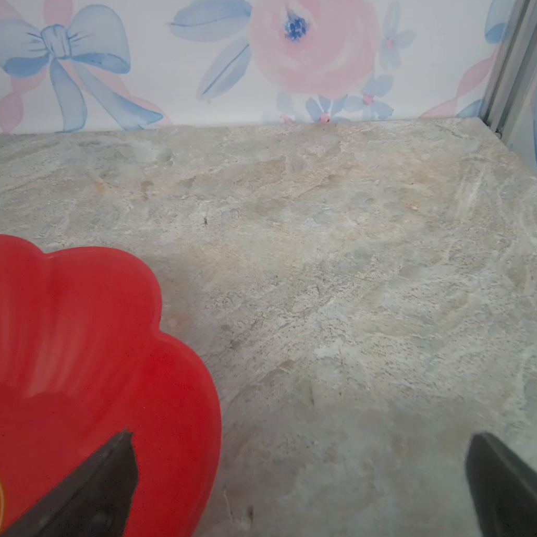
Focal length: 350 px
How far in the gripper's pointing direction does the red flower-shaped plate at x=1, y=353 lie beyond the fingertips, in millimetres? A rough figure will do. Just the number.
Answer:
90
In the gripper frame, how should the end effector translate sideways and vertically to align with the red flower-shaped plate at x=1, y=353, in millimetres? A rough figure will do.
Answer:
164 to the left; 46 down
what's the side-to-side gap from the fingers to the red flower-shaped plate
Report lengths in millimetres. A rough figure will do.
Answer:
164 to the left
